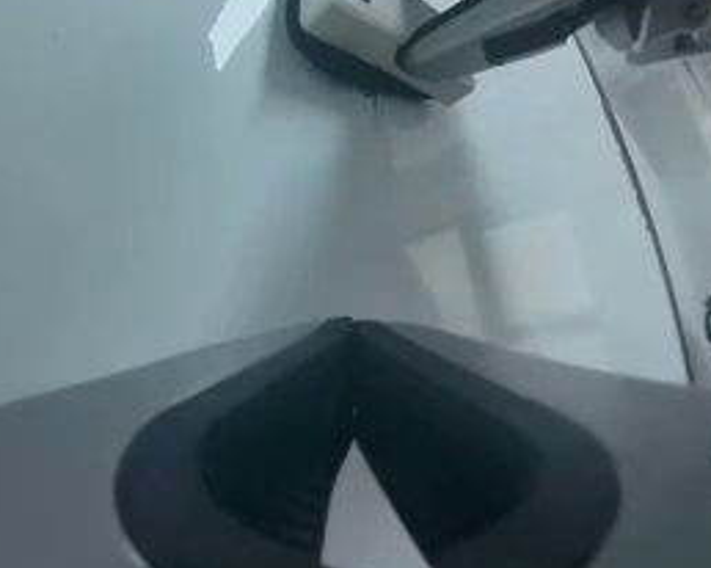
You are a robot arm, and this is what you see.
Question: From this vantage point, how far off is the spot at column 654, row 191 (cm)? Number only.
Answer: 165.0

Question: Work out how far the spot at column 188, row 106 is from the camera's viewpoint. Answer in cm. Number only.
Answer: 15.1

Question: camera to the spot at column 704, row 282 distance pls
Answer in cm. Number only.
Answer: 168.8

Question: the depth at the spot at column 15, row 381 (cm)? Number only.
Answer: 11.3

